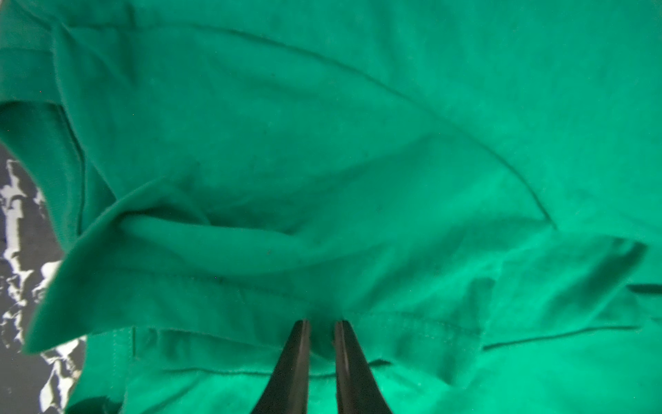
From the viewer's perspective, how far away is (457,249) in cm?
9.5

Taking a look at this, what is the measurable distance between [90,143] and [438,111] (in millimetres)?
138

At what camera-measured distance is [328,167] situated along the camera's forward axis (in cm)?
9.5

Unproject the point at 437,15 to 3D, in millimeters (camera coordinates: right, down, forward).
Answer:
(42, -64, 85)

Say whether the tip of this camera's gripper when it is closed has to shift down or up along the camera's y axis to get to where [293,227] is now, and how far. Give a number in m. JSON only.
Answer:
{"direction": "up", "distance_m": 0.041}

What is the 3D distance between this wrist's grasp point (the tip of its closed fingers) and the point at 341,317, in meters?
0.009

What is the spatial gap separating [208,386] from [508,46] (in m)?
0.184

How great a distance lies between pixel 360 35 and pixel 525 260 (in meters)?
0.109

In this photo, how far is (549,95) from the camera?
87 mm

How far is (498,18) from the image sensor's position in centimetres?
8.4

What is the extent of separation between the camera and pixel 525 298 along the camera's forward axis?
0.325 ft

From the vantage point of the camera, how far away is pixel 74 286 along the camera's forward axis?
0.093 metres

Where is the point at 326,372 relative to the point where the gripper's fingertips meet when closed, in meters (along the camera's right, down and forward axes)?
(0.001, 0.018, 0.005)

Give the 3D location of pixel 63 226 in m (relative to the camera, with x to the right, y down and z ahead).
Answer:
(-0.112, 0.010, 0.099)

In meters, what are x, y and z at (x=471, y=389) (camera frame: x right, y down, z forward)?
(0.070, 0.083, 0.109)

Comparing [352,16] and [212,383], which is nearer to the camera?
[352,16]

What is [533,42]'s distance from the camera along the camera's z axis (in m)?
0.085

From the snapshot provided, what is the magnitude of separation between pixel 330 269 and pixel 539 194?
0.089 meters

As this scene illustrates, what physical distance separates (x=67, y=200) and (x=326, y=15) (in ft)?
0.422

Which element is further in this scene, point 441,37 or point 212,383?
point 212,383

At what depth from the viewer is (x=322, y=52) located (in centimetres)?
8.9

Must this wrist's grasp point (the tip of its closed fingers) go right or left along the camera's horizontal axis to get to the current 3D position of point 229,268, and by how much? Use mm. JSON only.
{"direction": "left", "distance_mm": 41}

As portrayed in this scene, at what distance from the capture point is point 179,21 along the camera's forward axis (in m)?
0.088

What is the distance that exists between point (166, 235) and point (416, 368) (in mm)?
120
